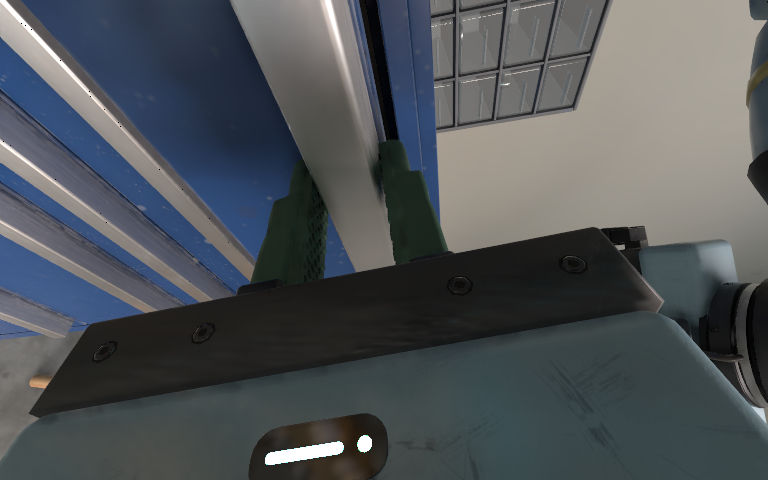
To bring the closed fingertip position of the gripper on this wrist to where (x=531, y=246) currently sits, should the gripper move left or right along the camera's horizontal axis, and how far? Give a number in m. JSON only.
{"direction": "right", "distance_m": 0.043}

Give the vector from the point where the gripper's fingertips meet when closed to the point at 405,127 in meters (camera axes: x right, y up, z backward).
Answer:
(0.035, 0.077, -0.171)

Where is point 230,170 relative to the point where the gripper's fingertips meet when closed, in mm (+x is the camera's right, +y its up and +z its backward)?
(-61, 2, -13)

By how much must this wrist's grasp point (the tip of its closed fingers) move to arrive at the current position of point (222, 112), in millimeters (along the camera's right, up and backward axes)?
(-53, 21, 12)

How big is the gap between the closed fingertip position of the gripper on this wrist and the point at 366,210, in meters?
0.02

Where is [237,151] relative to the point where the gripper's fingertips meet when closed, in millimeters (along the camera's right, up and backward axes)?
(-54, 9, -4)

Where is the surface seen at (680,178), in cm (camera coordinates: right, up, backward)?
(93.8, 19.5, -104.0)

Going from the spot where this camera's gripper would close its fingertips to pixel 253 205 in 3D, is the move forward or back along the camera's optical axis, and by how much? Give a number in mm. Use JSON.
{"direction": "forward", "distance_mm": 34}

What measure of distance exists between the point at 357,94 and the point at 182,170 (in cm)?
10.9

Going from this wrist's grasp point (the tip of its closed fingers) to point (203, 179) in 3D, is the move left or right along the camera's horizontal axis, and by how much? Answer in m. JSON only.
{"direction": "left", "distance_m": 0.077}

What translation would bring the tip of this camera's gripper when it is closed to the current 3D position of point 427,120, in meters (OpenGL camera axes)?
(0.056, 0.082, -0.166)

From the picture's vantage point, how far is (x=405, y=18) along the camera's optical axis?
9.62 inches

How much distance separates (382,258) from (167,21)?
0.406 ft

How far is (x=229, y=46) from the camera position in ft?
0.38

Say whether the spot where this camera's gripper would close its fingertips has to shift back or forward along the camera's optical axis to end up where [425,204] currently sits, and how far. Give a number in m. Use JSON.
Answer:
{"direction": "back", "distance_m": 0.046}

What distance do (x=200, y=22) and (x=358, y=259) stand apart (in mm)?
112

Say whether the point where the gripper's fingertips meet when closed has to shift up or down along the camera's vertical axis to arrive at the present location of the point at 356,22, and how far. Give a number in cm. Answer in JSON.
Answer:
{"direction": "up", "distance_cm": 4.2}

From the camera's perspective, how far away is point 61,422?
55mm

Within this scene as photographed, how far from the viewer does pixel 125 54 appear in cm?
11.7

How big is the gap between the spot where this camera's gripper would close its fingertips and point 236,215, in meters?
0.08
